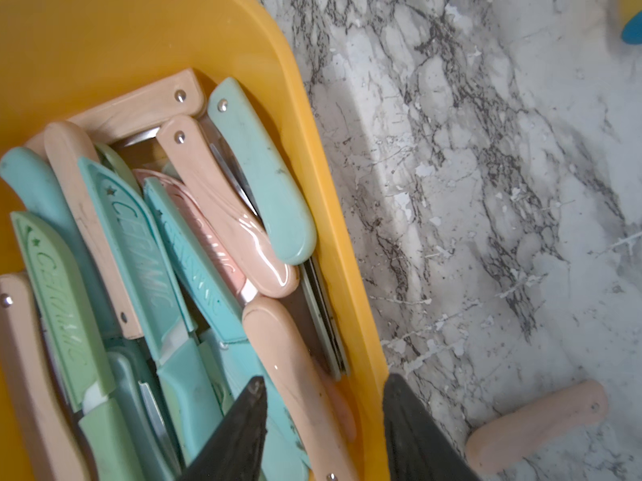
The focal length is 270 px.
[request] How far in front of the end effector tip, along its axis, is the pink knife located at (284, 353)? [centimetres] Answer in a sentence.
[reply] Along the tool axis, the pink knife located at (284, 353) sits beyond the tool tip by 2.7 centimetres.
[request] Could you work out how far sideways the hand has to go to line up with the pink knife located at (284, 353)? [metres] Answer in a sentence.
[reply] Centering the tool tip on the pink knife located at (284, 353) calls for a sideways translation of 0.016 metres left.
